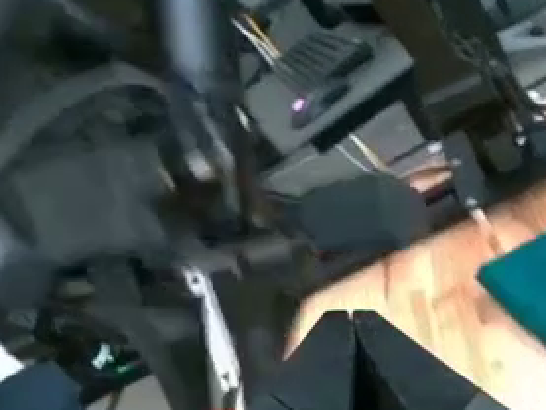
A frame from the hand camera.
- Let me know whether the point at x=363, y=267 is farther from the camera than 1.3 m.
- No
- I want to know how far the point at x=442, y=237 is from the camera. (Unit: m)
- Around 0.706 m
- Camera distance of the point at x=485, y=387? (Unit: m)
- Around 0.491 m
- What's the z-distance of the point at x=511, y=403 from the camera? (Unit: m)
- Around 0.465 m
